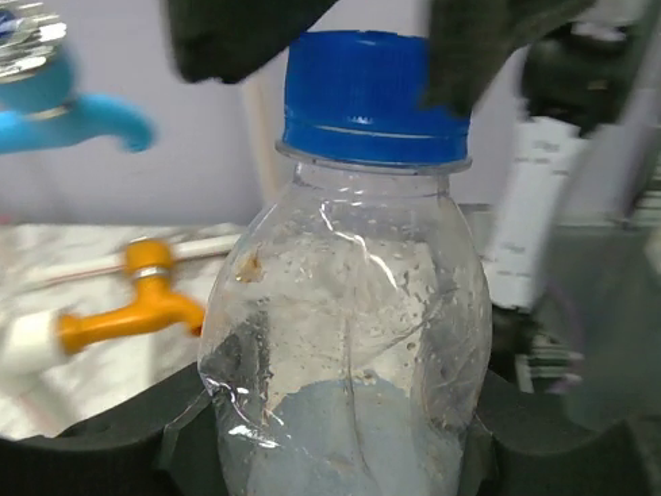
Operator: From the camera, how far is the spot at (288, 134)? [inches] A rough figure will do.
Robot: 3 in
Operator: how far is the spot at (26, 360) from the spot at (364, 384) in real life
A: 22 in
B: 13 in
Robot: B
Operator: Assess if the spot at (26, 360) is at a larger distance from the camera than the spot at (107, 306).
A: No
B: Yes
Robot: A
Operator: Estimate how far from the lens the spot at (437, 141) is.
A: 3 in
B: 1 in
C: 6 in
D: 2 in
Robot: A
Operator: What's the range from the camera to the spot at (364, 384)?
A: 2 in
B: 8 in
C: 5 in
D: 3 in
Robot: D
